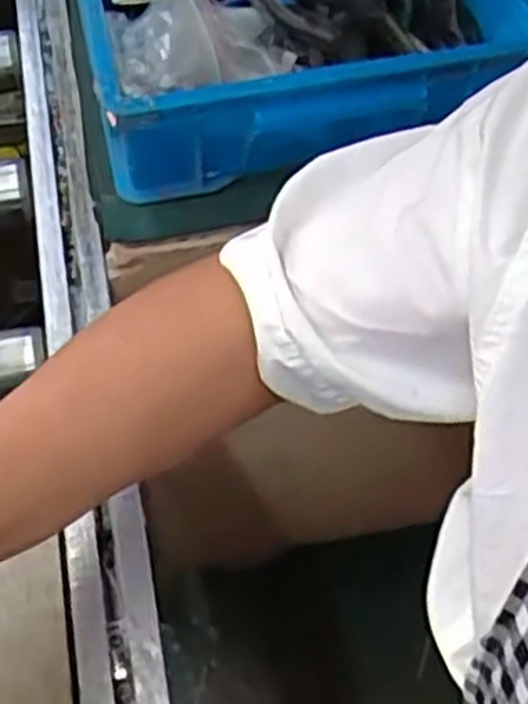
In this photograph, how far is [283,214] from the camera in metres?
0.406

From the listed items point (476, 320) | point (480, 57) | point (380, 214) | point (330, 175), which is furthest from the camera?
point (480, 57)

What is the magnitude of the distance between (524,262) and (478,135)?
52mm

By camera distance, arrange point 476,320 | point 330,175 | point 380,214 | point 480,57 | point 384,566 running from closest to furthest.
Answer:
point 476,320
point 380,214
point 330,175
point 480,57
point 384,566

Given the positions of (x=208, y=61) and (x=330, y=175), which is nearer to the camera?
(x=330, y=175)

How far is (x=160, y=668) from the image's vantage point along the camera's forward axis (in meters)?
0.429

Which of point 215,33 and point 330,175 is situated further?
point 215,33

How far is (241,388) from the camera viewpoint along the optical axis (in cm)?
42.3

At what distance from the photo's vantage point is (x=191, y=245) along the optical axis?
0.547 meters

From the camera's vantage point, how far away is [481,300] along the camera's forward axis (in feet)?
1.060

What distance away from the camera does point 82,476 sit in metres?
0.364

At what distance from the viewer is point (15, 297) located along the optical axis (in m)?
1.322

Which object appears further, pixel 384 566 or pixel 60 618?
pixel 384 566

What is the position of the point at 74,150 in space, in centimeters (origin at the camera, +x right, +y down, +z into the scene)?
(-13.1, -13.9, 60.9)

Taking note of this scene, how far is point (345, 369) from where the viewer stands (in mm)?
396

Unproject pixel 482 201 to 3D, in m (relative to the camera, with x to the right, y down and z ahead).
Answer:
(0.076, -0.052, 0.317)

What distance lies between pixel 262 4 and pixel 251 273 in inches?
9.61

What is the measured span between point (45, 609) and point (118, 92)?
0.278 m

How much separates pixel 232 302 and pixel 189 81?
0.594 feet

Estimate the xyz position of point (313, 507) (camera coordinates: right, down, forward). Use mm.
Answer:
(52, 165, 992)

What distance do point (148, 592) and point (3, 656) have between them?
0.073 metres

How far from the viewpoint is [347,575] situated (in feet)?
3.970

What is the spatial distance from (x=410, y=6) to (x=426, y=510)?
1.899 feet
